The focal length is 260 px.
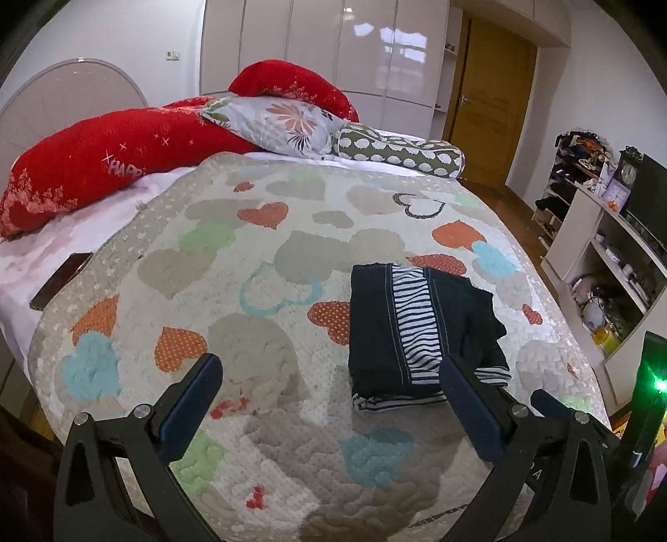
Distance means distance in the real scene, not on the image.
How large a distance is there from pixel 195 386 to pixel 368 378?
0.139m

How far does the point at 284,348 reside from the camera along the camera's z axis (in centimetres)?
23.5

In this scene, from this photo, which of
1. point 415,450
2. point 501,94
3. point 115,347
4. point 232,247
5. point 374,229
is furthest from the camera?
point 501,94

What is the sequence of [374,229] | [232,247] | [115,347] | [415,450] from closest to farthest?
[415,450], [115,347], [232,247], [374,229]

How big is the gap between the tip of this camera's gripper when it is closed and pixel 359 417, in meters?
0.100

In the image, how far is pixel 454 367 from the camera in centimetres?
9.8

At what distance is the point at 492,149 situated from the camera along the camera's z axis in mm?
2192

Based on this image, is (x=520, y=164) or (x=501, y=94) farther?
(x=520, y=164)

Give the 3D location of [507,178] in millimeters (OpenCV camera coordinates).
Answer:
(2137, -1238, 2396)

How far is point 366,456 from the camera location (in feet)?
0.541

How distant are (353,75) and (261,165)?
5.391ft

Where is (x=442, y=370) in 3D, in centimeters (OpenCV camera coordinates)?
(5.3, 4.3, 10.8)

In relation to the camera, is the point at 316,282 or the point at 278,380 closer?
the point at 278,380

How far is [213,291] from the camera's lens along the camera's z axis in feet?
0.917

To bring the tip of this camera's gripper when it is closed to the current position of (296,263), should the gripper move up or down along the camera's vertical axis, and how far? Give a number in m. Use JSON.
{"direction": "up", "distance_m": 0.057}

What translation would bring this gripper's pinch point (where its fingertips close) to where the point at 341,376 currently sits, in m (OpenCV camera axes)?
(0.009, 0.051, 0.088)

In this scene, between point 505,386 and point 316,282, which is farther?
point 316,282

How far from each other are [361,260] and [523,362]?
0.833 feet

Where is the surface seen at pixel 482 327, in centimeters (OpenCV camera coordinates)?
(14.7, 4.6, 21.5)

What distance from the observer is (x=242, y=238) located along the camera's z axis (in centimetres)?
36.3

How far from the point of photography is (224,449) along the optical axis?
15.7cm

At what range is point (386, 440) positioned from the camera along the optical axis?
17.4 cm

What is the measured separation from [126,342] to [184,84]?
7.652 feet

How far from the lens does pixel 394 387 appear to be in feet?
0.582

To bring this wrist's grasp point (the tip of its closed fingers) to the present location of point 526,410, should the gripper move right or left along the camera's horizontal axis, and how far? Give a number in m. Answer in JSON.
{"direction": "right", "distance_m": 0.066}

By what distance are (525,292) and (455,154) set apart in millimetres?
508

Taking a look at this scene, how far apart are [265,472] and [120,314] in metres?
0.243
